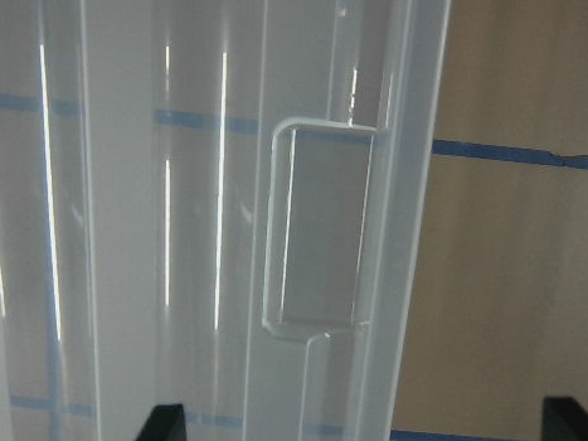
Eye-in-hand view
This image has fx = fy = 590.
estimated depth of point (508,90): 14.9 in.
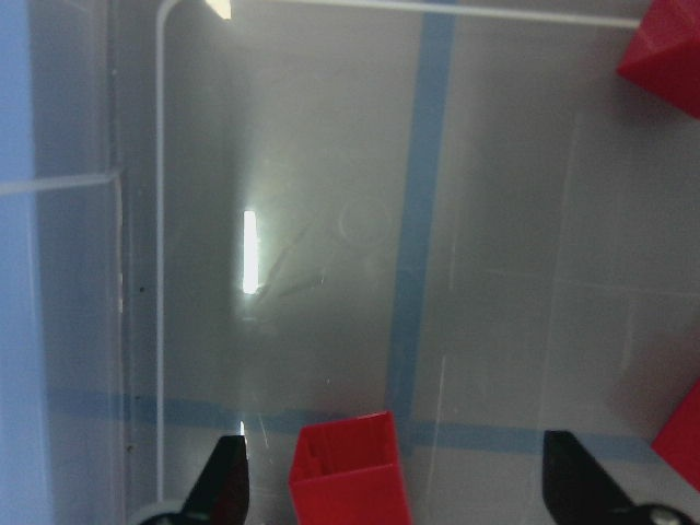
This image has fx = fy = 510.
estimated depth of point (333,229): 6.5 in.
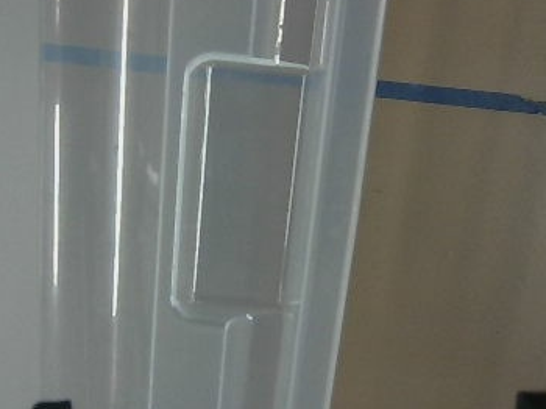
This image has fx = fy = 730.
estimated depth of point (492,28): 15.5 in.
